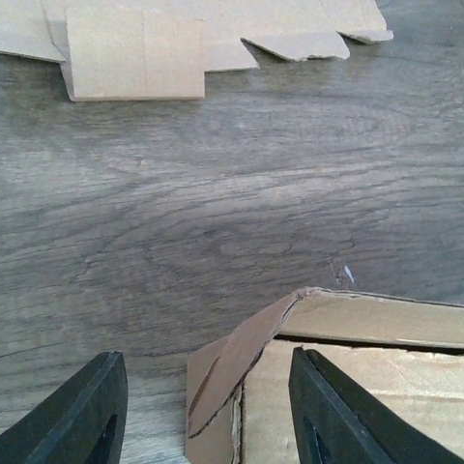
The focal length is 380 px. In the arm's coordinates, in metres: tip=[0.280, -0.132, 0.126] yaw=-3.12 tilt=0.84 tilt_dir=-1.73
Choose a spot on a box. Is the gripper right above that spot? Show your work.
Box: at (433, 360)
Where the gripper would land: (166, 382)
Error right in the image ≈ 0.088 m
Error up in the image ≈ 0.005 m
Image right, in the arm's axes = (cos(yaw), sin(yaw)) = (cos(-3.12), sin(-3.12)) = (-1.000, -0.022)
Image up, in the arm's axes = (-sin(yaw), cos(yaw)) = (0.022, -1.000)
Move = error right * image right + error up * image up = 0.088 * (-1.000, -0.022) + 0.005 * (0.022, -1.000) = (-0.088, -0.007) m
Goal = tip + move = (0.280, -0.132) + (-0.088, -0.007) = (0.192, -0.139) m
Length of the move = sqrt((-0.088)^2 + (-0.007)^2) = 0.088 m
Lined up (within 0.02 m)? 0.088 >= 0.02, so no
